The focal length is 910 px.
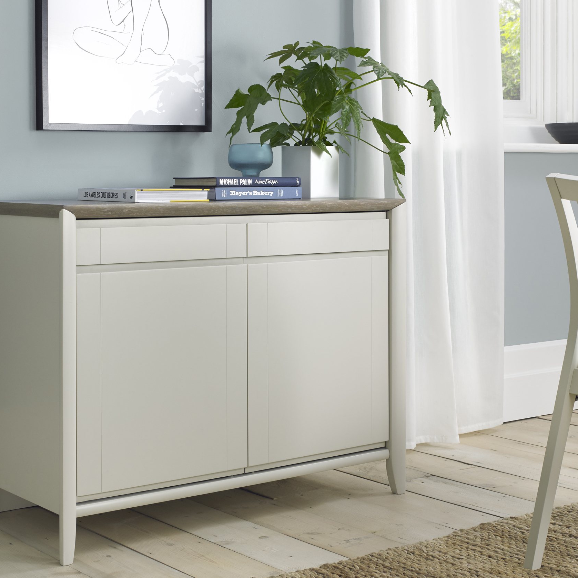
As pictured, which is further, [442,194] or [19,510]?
[442,194]

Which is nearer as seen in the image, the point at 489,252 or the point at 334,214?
the point at 334,214

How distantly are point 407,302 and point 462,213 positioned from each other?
404 millimetres

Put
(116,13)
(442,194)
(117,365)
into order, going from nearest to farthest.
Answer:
(117,365) → (116,13) → (442,194)

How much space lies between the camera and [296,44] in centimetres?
248

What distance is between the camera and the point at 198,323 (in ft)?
6.67

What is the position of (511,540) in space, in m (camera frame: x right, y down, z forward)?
(0.50, 0.56, 2.03)

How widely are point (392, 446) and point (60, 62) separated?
4.26 ft

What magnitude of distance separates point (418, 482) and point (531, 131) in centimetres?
159

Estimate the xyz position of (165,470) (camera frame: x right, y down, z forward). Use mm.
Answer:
(-274, 402, 2010)

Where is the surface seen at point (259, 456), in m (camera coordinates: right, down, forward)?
(-0.07, 0.40, 2.16)

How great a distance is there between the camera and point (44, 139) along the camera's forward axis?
7.47 ft

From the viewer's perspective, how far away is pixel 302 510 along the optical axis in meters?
2.27

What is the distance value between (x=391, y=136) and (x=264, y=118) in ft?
1.42

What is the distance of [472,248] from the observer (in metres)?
2.96

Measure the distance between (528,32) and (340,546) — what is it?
7.44 feet

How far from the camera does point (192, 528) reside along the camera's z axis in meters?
2.13

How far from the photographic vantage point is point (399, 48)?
274 cm

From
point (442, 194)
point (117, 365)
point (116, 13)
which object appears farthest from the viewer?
point (442, 194)

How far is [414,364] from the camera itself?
9.27 ft

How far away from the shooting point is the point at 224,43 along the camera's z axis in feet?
8.40

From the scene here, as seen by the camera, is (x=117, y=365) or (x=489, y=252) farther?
(x=489, y=252)

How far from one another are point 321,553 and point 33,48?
4.54 feet
